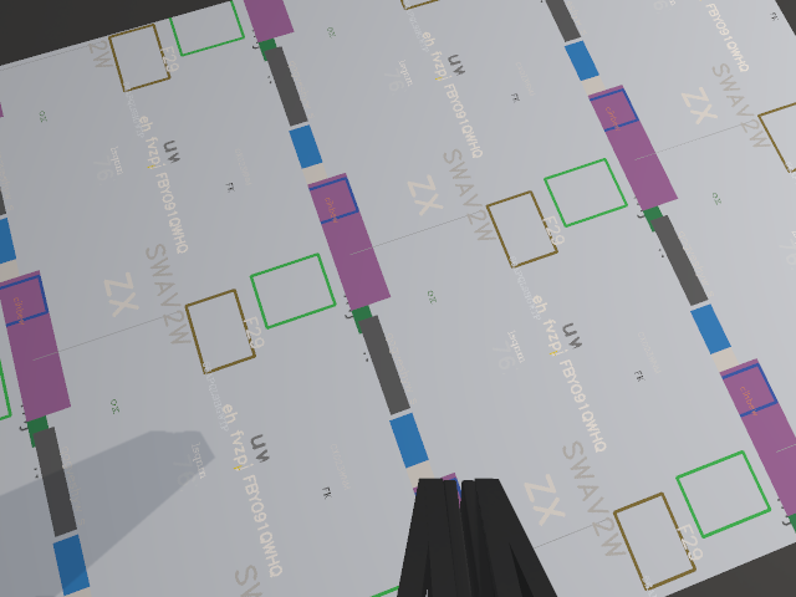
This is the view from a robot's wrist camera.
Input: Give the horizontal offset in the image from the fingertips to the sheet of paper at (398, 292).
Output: left 0.9 cm
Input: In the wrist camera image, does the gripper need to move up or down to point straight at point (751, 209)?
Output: up
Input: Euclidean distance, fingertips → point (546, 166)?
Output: 11.9 cm
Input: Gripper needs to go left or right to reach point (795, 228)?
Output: right
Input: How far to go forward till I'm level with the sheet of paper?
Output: 8.3 cm
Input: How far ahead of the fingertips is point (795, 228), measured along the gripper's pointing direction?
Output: 9.8 cm
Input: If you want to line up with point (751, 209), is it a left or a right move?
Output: right
